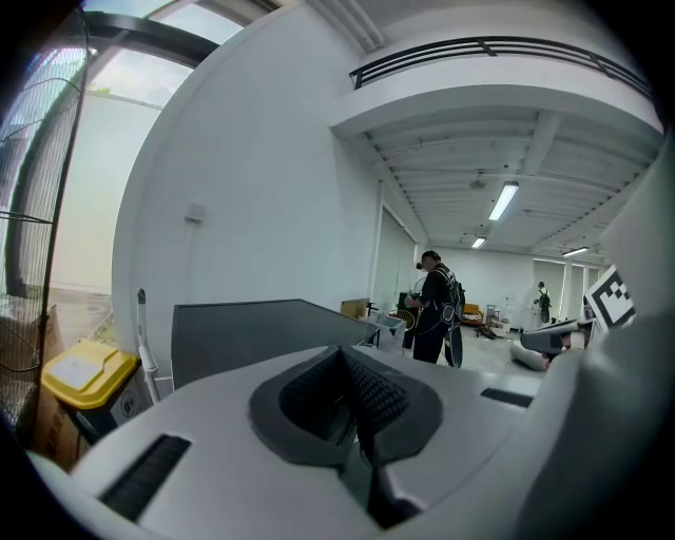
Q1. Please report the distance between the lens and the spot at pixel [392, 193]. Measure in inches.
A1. It's about 96.6 in away.

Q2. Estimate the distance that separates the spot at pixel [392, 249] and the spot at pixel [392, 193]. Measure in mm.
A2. 1154 mm

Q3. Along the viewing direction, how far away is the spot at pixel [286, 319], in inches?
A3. It's roughly 21.0 in from the lens.

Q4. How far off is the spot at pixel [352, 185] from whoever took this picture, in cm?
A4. 159.7 cm or so.

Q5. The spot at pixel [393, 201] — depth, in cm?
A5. Depth: 268.8 cm.

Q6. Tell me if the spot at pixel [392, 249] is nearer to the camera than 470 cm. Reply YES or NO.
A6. YES

